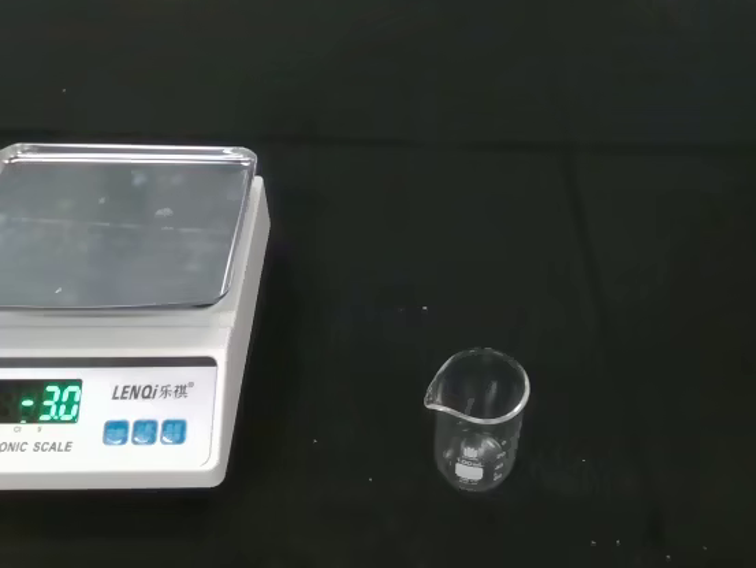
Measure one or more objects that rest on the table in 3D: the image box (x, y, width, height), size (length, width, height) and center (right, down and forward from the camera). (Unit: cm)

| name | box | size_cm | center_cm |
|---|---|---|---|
| glass beaker | [424, 348, 106, 143] | [5.5, 5.3, 7.5] | [5.7, 8.3, 50.0] |

